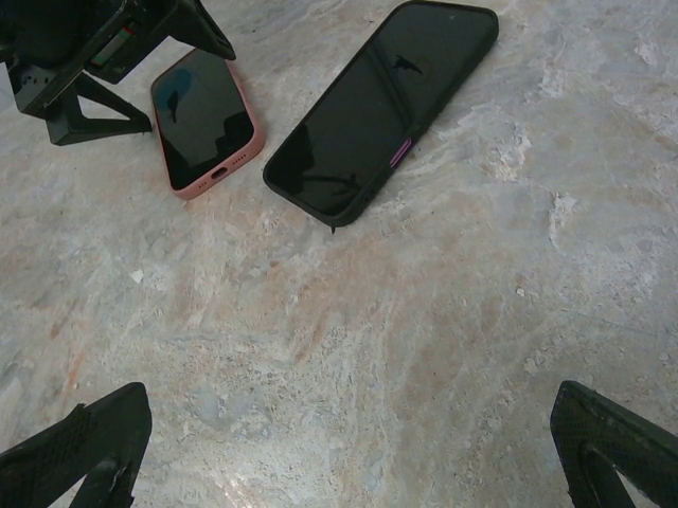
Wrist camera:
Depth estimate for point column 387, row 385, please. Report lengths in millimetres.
173 millimetres
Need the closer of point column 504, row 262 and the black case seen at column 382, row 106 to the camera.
point column 504, row 262
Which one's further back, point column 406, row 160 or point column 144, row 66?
point column 144, row 66
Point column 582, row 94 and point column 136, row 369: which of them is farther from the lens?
point column 136, row 369
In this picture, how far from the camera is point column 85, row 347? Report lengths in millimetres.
257 millimetres
